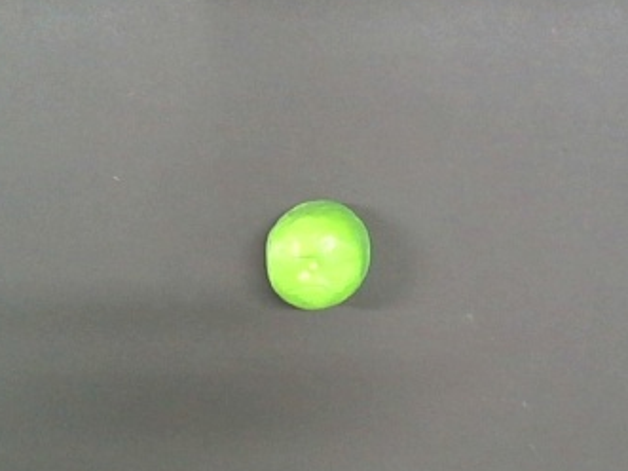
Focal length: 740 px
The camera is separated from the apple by 500 mm.
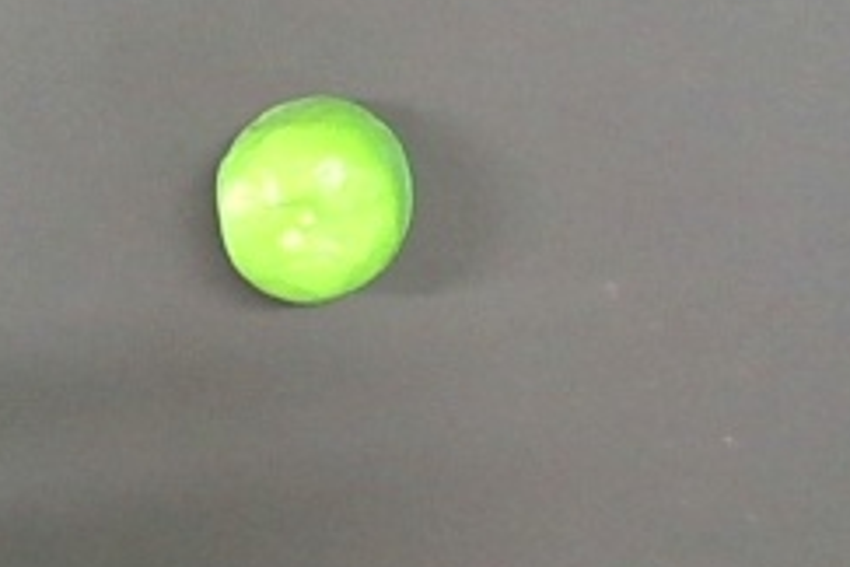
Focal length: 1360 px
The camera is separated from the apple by 490 mm.
